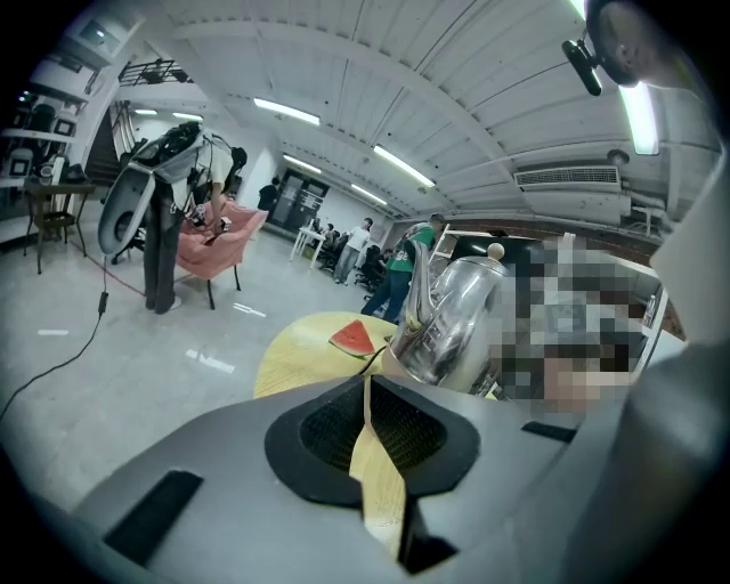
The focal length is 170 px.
What's the length of the vector from the surface at (286, 325) to the surface at (517, 230), in metres? Reply in plain English.
~3.45 m
How far from the camera would you say the surface at (323, 423) is, in metres? Reply in plain English.
Around 0.07 m.
Estimate the true distance between the surface at (262, 300) and the surface at (289, 315). In metres, please. Reply in plain English.
Around 0.34 m.
Depth to the surface at (286, 325), please. In metres, please. Reply in plain English.
1.51 m from the camera.
Estimate, in the real 3D scene, the distance from the surface at (323, 423) to the surface at (270, 244). In metres, please. Reply in plain English.
Around 4.83 m, point to point.
